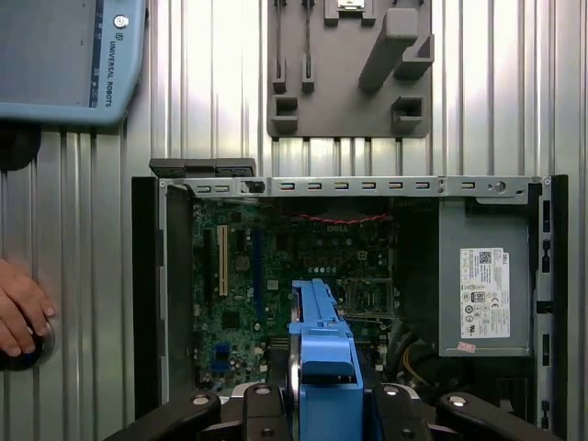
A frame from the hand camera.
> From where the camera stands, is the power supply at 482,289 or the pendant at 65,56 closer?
power supply
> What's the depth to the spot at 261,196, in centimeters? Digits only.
29.8
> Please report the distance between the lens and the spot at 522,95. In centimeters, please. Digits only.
46.9
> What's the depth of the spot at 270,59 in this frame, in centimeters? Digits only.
46.2
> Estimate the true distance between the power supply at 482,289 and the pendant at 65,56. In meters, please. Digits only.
0.531
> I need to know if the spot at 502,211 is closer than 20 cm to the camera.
No
